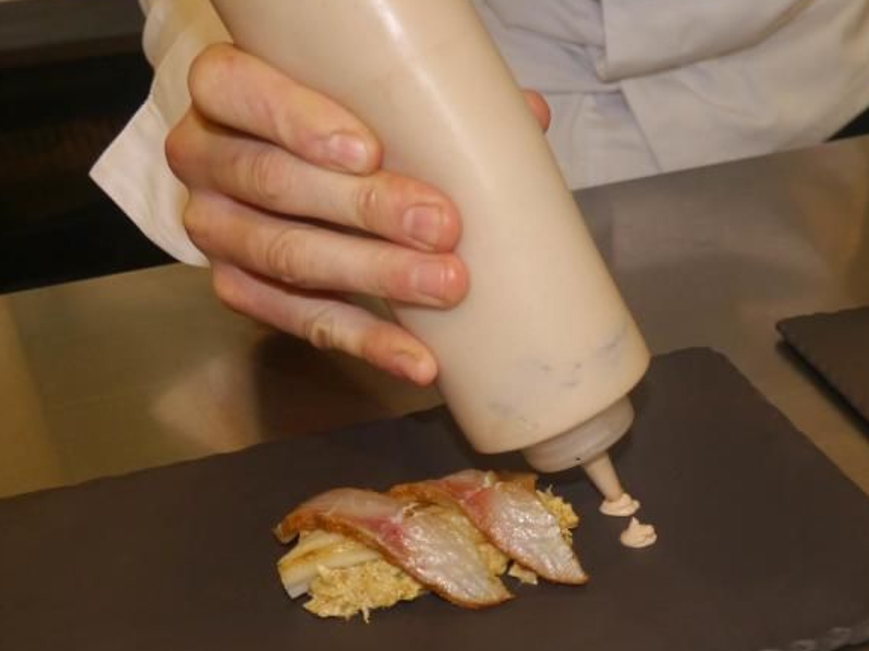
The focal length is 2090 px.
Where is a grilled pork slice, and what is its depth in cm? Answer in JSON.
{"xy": [406, 541], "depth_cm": 68.9}
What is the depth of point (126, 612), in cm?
68.9
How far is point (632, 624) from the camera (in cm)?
67.2
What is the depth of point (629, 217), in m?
0.960
